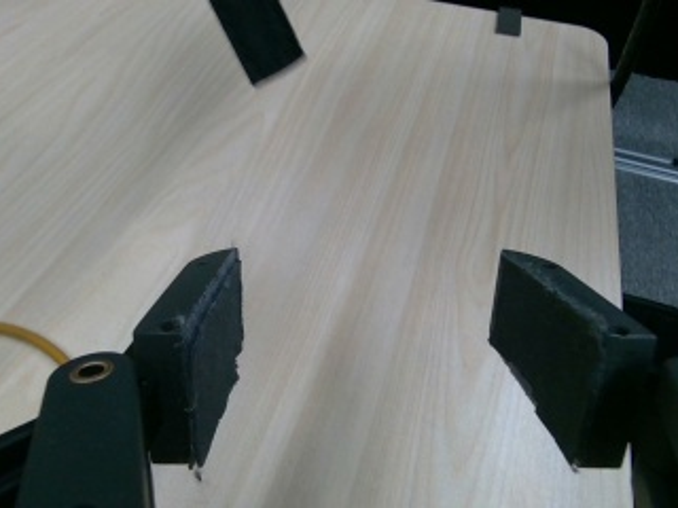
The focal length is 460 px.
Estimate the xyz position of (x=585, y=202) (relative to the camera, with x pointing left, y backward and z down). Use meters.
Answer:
(-0.152, -0.287, -0.032)

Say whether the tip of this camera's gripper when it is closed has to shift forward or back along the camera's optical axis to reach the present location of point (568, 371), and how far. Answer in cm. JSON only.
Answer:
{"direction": "back", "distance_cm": 3.6}

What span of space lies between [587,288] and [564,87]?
336mm

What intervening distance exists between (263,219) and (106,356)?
0.659 feet

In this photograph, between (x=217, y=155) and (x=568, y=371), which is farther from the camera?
(x=217, y=155)

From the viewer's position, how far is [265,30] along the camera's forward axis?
0.128 m

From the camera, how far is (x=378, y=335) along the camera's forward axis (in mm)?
225

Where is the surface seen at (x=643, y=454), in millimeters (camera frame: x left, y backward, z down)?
(-45, -69, 30)

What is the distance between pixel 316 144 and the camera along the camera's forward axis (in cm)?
30.8

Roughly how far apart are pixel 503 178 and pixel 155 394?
0.271 meters

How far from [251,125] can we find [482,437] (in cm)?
24.0

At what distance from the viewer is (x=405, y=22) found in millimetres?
413

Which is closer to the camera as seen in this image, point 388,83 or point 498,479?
point 498,479

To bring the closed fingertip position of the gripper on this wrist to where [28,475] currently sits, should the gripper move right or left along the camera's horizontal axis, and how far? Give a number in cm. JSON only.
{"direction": "left", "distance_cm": 4.1}

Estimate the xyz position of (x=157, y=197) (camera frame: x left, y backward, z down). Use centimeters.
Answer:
(10.9, -27.5, -3.4)

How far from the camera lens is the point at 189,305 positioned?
78 millimetres

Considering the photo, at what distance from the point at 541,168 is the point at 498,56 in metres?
0.136

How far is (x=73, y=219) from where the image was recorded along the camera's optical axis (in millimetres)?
262

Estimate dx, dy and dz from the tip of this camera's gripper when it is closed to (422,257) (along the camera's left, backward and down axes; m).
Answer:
(-0.039, -0.142, -0.006)

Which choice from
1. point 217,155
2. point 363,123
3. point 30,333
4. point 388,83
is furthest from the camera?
point 388,83

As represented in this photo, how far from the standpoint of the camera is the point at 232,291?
0.309 feet

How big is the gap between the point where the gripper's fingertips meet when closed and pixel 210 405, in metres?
0.048

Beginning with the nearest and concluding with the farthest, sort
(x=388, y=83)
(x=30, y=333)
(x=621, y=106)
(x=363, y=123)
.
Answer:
(x=30, y=333)
(x=363, y=123)
(x=388, y=83)
(x=621, y=106)

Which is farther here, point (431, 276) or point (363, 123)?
point (363, 123)

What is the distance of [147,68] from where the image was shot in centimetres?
35.5

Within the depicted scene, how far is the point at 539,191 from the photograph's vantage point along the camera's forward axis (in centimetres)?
29.1

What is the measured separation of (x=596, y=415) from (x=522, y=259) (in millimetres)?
34
